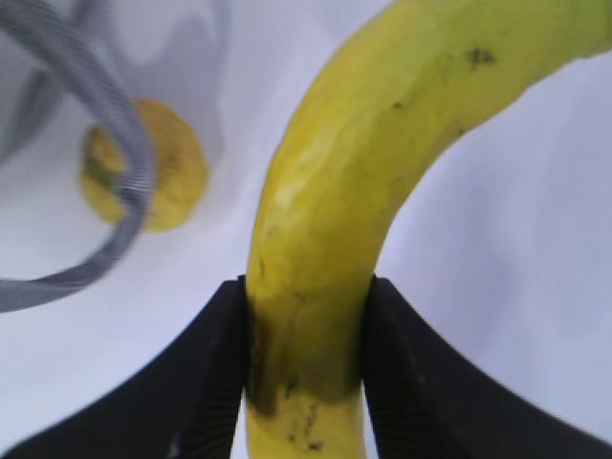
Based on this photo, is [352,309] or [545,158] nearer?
[352,309]

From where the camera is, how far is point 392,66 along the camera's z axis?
3.58 inches

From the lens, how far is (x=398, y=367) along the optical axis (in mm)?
84

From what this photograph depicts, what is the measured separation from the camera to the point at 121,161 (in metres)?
0.243

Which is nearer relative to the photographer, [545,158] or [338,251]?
[338,251]

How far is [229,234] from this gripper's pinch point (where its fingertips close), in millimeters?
188

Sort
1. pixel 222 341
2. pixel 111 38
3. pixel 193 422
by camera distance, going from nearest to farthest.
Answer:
pixel 193 422 → pixel 222 341 → pixel 111 38

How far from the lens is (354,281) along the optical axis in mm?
102

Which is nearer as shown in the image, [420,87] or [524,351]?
[420,87]

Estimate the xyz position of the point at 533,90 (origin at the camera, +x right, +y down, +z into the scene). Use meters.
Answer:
(0.148, -0.080, 0.312)

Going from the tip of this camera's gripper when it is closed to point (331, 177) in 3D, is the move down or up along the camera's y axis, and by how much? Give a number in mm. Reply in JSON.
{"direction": "up", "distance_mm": 32}

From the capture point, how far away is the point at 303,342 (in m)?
0.103

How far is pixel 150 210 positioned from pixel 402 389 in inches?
7.95

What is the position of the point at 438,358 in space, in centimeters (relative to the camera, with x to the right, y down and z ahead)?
(2.3, 2.5, 8.2)

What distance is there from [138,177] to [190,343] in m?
0.177

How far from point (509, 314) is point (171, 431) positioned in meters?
0.299

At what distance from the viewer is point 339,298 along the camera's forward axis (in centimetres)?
10.2

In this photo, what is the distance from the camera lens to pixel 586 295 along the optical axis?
12.49 inches

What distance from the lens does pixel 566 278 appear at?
31.6cm

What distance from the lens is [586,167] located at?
315mm

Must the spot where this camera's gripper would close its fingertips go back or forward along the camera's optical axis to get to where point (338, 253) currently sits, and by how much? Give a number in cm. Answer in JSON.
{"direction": "back", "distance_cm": 2.4}

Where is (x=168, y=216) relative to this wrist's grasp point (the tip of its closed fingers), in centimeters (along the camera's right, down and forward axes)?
(-7.8, -2.3, 14.5)

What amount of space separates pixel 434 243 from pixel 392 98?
234mm

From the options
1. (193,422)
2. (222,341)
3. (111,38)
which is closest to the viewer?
(193,422)

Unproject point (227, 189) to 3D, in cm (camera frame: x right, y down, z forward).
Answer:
(-5.2, -1.4, 30.1)

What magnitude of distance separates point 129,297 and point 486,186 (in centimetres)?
24.3

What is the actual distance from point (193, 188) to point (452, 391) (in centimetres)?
23.1
